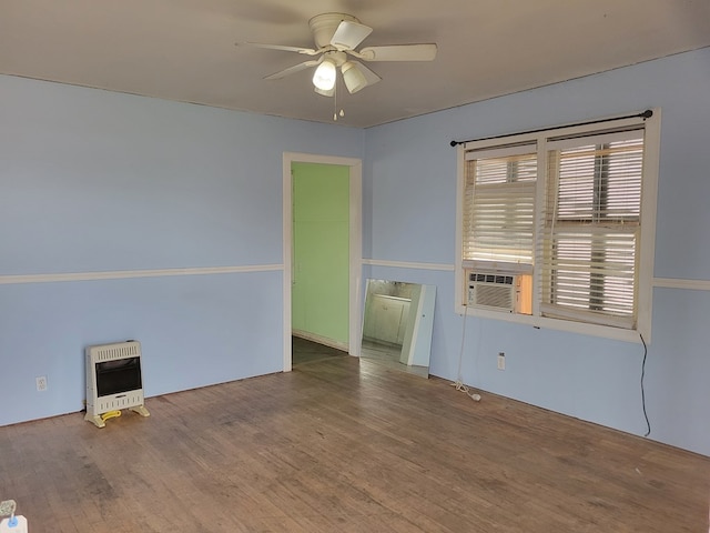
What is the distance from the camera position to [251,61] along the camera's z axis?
3.20 meters

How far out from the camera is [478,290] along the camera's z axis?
434 centimetres

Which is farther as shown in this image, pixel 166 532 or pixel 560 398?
pixel 560 398

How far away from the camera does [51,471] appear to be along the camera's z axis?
294 centimetres

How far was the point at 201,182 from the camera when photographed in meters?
4.36

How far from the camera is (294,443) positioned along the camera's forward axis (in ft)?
10.8

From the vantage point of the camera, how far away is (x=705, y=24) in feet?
8.64

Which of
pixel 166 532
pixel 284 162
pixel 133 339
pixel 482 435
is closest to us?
pixel 166 532

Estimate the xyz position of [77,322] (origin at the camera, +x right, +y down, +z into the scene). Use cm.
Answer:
(-210, 42, 380)

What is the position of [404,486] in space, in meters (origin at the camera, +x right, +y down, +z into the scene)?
(0.27, 1.21, 2.76)

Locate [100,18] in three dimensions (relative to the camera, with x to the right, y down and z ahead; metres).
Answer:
(-1.29, -1.26, 2.55)

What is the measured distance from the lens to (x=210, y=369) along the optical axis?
4500 mm

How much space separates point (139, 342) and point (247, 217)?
4.78 feet

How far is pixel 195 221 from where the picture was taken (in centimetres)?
435

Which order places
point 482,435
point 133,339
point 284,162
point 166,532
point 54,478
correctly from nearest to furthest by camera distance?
1. point 166,532
2. point 54,478
3. point 482,435
4. point 133,339
5. point 284,162

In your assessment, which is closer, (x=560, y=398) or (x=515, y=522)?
(x=515, y=522)

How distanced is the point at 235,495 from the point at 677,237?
3029 mm

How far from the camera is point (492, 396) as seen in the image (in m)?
4.20

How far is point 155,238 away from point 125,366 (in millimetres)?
1049

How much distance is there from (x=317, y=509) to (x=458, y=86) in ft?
9.91

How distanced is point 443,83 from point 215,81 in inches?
65.5

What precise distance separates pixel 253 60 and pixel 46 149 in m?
1.70
